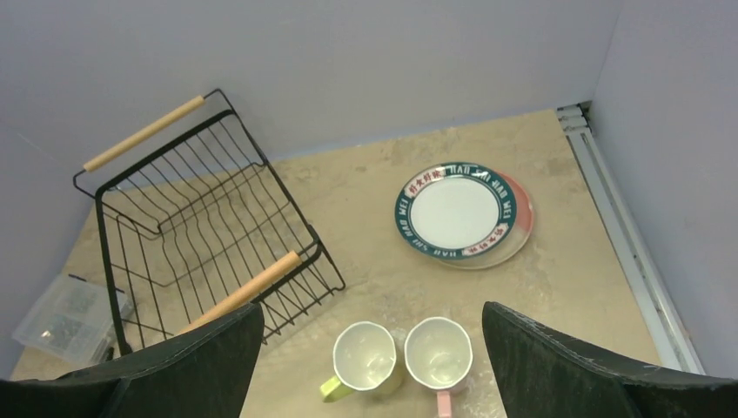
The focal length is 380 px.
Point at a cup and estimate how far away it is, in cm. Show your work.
Pixel: (367, 369)
Opposite edges: (353, 324), (363, 392)
Size in pixels = √((363 − 353)² + (392 − 324)²) = 69 px
True size ≈ 8.7 cm
Depth = focal length × true size ÷ size in pixels = 380 × 8.7 ÷ 69 = 47.9 cm
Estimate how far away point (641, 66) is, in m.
0.555
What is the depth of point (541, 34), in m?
0.633
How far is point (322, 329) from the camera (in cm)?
62.1
